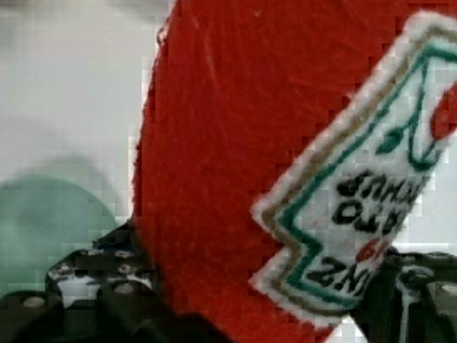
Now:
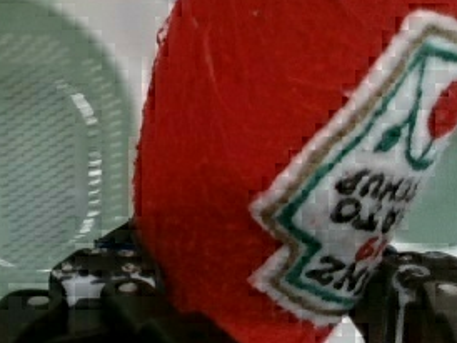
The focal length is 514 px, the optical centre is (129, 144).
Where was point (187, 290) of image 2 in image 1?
moved
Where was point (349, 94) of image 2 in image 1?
moved
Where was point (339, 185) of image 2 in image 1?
moved
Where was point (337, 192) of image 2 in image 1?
moved
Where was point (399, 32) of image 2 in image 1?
moved
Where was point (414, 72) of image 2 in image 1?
moved
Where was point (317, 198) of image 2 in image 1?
moved
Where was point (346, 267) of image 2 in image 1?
on the gripper
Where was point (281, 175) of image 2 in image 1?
moved
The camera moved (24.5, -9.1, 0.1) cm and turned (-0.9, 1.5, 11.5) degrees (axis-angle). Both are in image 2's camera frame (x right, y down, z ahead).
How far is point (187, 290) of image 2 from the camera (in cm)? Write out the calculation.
In image 1: it moved, so can't triangulate
Depth by eye ~ 12.2 cm
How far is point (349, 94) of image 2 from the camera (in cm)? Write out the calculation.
In image 1: it moved, so can't triangulate
Depth by eye ~ 9.3 cm
